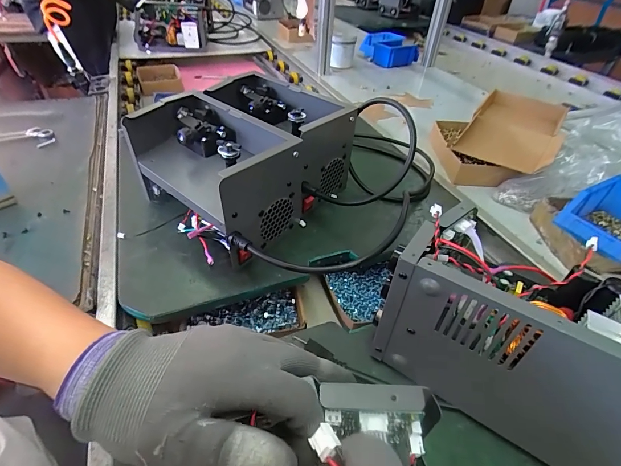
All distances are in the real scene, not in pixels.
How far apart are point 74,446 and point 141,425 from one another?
1.140 feet

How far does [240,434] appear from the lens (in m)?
0.170

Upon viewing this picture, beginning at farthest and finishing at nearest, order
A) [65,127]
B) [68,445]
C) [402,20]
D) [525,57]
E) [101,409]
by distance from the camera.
[402,20], [525,57], [65,127], [68,445], [101,409]

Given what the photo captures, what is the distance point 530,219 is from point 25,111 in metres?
1.192

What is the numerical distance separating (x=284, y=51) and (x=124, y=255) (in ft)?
3.783

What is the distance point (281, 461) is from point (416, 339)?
0.213m

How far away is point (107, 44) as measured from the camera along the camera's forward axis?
133.4 cm

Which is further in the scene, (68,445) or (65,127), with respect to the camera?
(65,127)

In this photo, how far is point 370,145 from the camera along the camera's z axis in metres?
0.805

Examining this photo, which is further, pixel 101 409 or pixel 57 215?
pixel 57 215

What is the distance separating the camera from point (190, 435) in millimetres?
167

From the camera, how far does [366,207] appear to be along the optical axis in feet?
2.042

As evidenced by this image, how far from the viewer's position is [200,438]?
167 mm

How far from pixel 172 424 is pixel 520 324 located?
9.99 inches

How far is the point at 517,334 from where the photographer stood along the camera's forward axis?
268 mm

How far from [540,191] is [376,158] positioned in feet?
1.078

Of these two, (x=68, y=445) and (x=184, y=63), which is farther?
(x=184, y=63)

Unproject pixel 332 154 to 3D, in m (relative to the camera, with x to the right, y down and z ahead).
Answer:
(0.037, -0.134, 0.569)

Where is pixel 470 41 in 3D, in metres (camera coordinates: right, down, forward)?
(0.913, -1.088, 1.901)

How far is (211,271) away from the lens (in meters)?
0.487

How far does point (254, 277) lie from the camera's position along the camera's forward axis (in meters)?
0.479

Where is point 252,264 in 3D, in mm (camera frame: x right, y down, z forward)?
(-85, 46, 487)

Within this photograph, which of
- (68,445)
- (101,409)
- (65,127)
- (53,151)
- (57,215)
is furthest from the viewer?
(65,127)
